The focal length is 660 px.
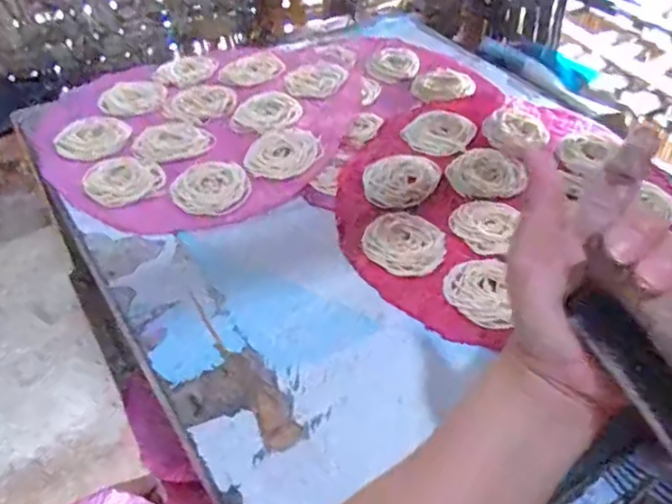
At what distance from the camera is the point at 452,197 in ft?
2.042

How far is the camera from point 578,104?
39.42 inches

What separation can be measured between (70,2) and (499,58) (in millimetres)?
662

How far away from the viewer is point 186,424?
458 millimetres

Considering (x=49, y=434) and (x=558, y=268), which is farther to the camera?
(x=49, y=434)

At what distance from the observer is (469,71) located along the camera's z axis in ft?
2.694

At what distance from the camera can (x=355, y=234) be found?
59.9cm

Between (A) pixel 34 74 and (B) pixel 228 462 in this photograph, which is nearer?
(B) pixel 228 462

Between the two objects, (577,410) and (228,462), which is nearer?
(577,410)

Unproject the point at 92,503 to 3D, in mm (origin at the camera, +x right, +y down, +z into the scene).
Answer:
(-484, 502, 1356)

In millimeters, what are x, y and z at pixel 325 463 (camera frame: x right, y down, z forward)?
(-7, 138, 432)

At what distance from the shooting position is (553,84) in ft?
3.395

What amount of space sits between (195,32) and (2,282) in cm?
46.5

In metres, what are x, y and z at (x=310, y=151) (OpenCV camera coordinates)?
(-0.026, -0.103, 0.681)

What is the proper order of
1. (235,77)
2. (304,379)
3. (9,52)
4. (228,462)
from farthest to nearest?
(9,52)
(235,77)
(304,379)
(228,462)

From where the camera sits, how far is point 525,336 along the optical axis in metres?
0.308

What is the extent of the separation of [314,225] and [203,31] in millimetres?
565

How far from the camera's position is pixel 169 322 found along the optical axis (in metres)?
0.525

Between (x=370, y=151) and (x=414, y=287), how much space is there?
0.636 feet

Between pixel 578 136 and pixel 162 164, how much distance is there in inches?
17.09

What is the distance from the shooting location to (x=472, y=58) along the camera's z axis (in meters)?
0.854

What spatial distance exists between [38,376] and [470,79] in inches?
32.44

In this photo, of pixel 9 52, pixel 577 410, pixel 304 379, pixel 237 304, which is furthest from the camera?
pixel 9 52
